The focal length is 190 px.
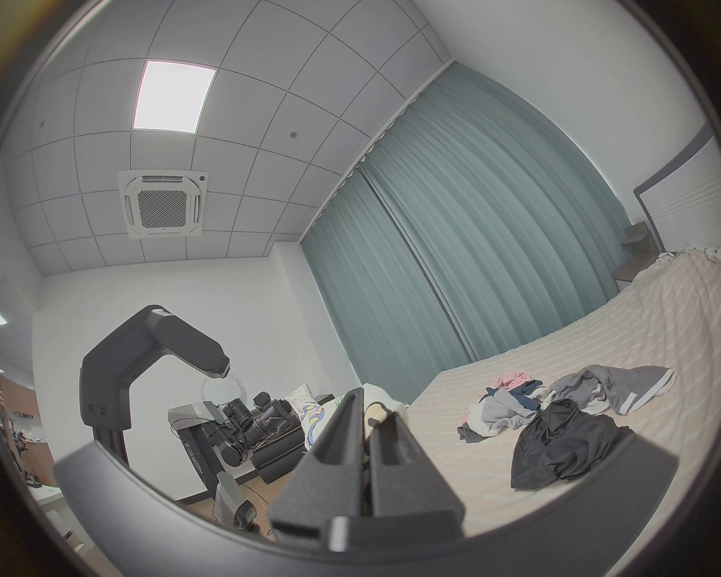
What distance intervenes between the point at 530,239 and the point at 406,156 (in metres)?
1.432

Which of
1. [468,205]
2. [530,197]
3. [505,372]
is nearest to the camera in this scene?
[505,372]

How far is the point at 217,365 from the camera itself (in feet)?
0.575

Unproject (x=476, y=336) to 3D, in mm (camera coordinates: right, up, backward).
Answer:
(1025, -422, -1544)

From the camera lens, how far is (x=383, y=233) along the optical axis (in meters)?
2.094

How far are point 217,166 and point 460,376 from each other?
9.204 ft

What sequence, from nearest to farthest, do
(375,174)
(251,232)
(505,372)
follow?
(505,372), (375,174), (251,232)

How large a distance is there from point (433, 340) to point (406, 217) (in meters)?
1.263

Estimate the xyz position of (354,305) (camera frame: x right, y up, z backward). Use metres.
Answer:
(-0.076, -0.218, -2.513)

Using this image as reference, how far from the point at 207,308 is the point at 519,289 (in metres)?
3.411

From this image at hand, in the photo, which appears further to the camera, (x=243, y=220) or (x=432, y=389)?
(x=243, y=220)

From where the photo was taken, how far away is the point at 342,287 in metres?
2.632

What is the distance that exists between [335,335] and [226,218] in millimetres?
2139

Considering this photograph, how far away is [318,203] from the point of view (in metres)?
2.619

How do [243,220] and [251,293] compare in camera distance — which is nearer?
[243,220]

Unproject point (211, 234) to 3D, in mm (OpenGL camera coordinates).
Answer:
(-1966, 713, -2128)

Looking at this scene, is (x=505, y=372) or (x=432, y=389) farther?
(x=432, y=389)

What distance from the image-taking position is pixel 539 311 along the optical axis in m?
1.183

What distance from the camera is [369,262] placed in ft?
7.461

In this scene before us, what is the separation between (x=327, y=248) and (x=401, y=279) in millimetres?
1267

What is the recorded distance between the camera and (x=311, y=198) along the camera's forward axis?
2.470 metres

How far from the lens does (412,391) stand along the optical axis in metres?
2.056

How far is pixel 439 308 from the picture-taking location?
1763mm
